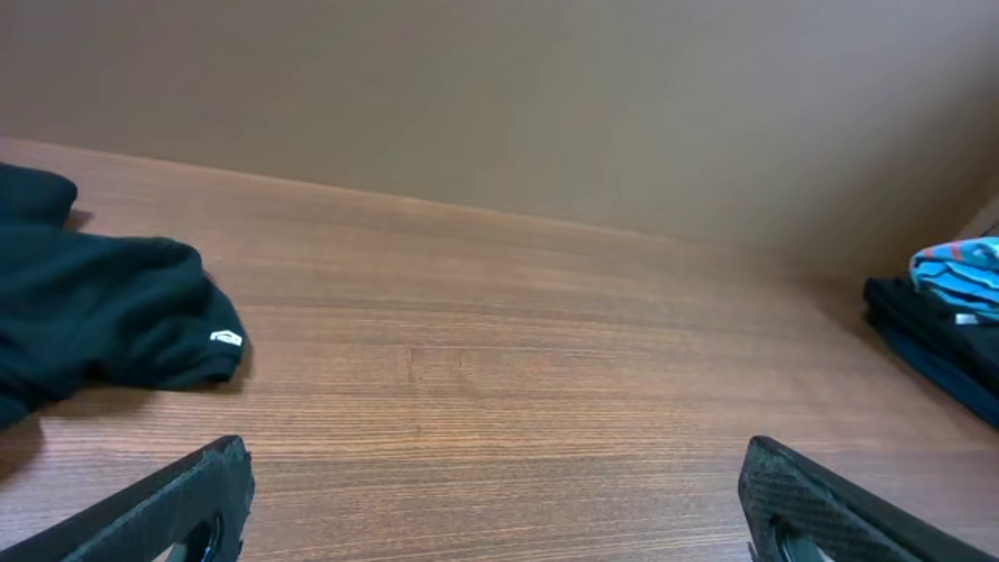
[request] Along the direction of approach, how far does the white logo at x=223, y=336 lie ahead of the tips? Roughly is fine.
[reply] Around 194 mm
[request] Give me the side offset to the black fabric at x=116, y=313, measured from the fingertips. Roughly is fine.
[reply] 214 mm left
[request] Am I to the right of the white logo at x=223, y=336, meaning I should slide left? Yes or no?
[reply] Yes
